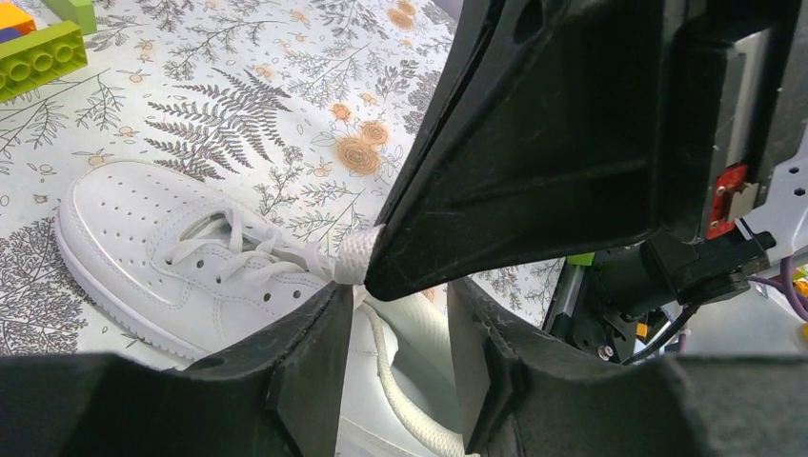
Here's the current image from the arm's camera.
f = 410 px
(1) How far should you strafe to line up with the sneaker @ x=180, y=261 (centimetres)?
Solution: left by 11 cm
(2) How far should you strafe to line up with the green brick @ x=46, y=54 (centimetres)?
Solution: left by 24 cm
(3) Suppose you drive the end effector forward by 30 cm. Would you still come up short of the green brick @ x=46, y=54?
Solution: no
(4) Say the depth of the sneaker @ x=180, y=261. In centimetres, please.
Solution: 20 cm
